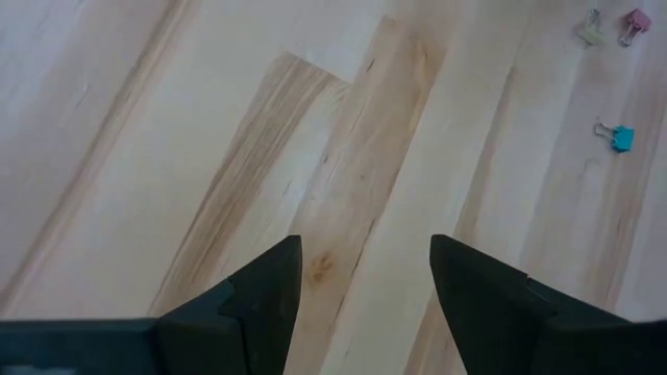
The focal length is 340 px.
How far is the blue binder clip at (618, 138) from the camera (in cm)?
21.7
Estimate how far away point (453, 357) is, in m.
0.186
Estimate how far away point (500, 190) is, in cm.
20.2
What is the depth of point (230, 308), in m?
0.061
